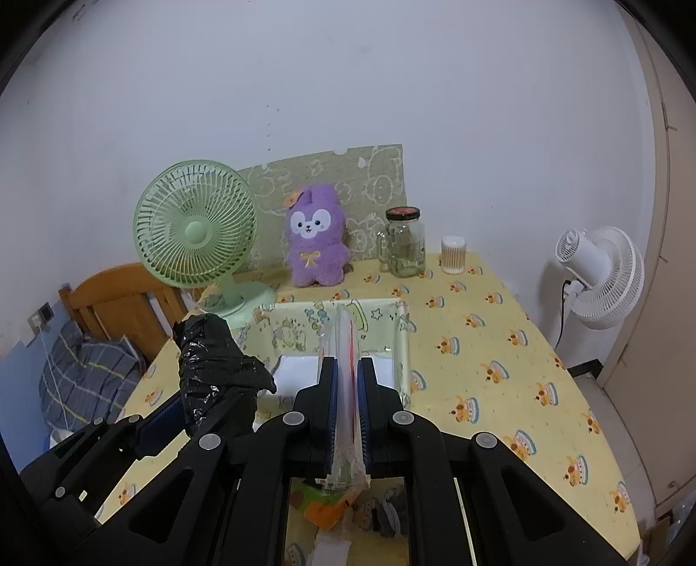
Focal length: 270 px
Q: Checking: how far is the black bag at x=213, y=365 from the spot at x=311, y=74 in centimetres? Digits only.
A: 62.8
Q: Does the black bag at x=213, y=365 appear deeper in the image than the spot at x=380, y=126?
A: no
Q: Depth reading at the spot at x=311, y=74 in centimetres? Digits only.
A: 44.5
Q: How far into the scene is the spot at x=402, y=347, counting from the camera in centimetres? Digits only.
A: 25.5
Q: Camera-to-spot at x=317, y=161 range in centimetres? Digits only.
A: 56.0
Q: Would you say the spot at x=140, y=291 is behind the spot at x=429, y=102, depth-wise, from the camera's view?
A: yes
